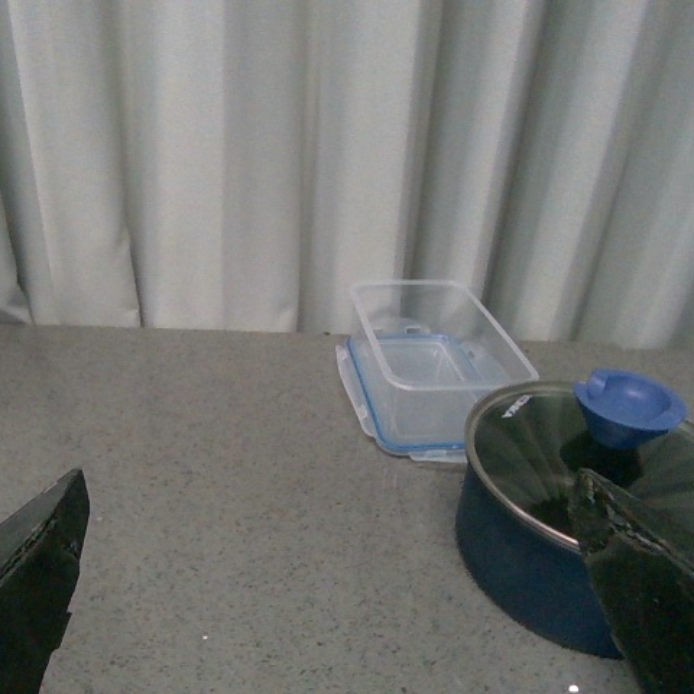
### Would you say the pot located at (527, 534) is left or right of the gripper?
Right

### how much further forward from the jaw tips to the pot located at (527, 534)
Approx. 6.4 inches

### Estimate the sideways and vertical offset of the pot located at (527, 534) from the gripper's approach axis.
Right: 5.6 inches, then down: 7.5 inches

